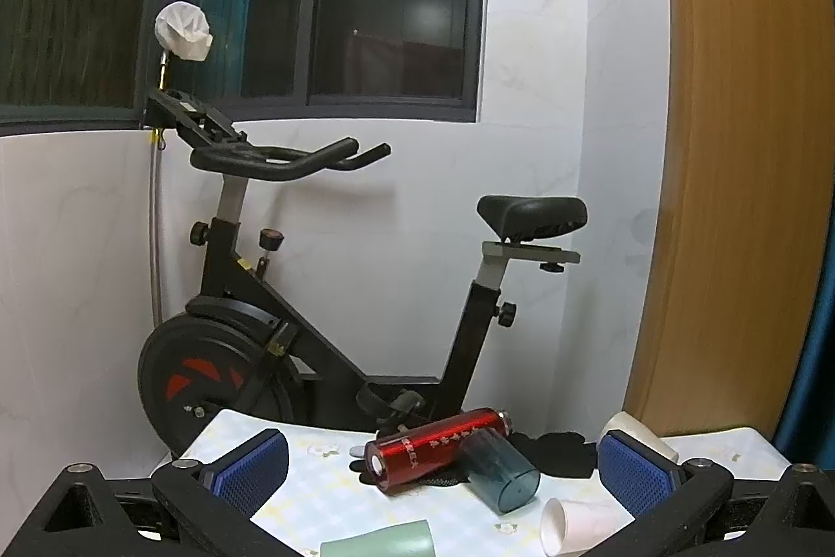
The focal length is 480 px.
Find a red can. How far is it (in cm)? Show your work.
Position in the image: (398, 459)
Edges: (429, 423), (445, 465)
Size in the image = √((445 - 429)² + (465 - 423)²) = 45 px
Real size ≈ 5.4 cm
Distance = focal length · real size / size in the image = 480 · 5.4 / 45 = 57.6 cm
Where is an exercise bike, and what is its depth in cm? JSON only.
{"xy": [241, 348], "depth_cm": 95.6}
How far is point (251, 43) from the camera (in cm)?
114.1
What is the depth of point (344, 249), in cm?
117.7
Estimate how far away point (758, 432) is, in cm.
67.6
